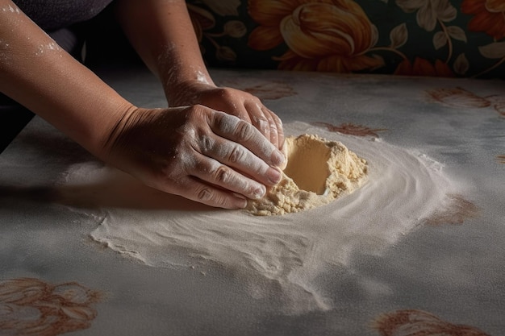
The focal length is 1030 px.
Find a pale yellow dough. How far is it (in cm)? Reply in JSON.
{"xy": [311, 176], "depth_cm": 99.1}
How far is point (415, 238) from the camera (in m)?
0.881
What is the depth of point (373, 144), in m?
1.064
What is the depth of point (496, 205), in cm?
93.2
